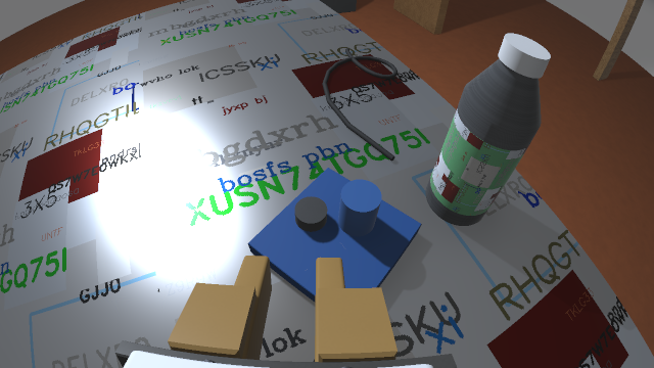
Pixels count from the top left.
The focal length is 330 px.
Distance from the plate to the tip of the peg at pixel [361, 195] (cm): 3.0
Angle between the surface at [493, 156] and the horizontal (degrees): 90
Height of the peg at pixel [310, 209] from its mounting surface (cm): 1.1
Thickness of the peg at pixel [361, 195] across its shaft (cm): 2.6
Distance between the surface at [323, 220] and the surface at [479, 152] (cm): 11.2
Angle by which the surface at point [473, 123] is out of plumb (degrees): 0
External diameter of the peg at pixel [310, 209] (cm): 2.2
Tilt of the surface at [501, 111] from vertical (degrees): 28
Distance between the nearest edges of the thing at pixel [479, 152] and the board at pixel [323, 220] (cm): 2.5
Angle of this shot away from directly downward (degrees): 39
